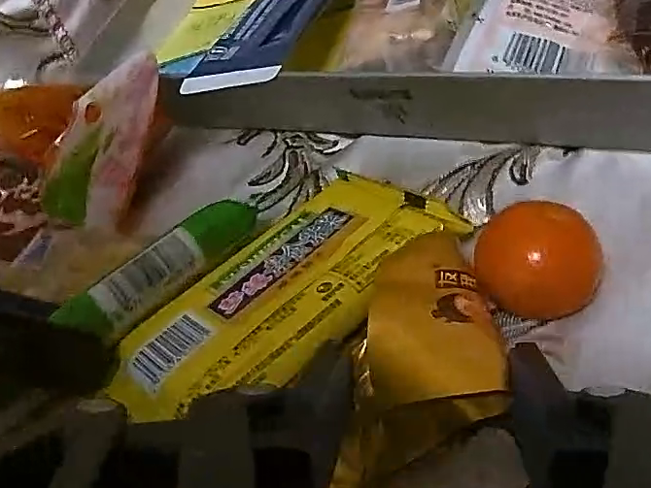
(1) What's the distance from my viewpoint to the gold wrapper located at (x=432, y=344)? Answer in inches.
Solution: I'd estimate 6.1 in.
(2) I want to know how far the orange located at (x=539, y=259) is from the camera. Answer in inches.
Solution: Its depth is about 7.0 in.
(3) is the orange located at (x=539, y=259) thinner than 2 in across
Reply YES or NO.
Solution: YES
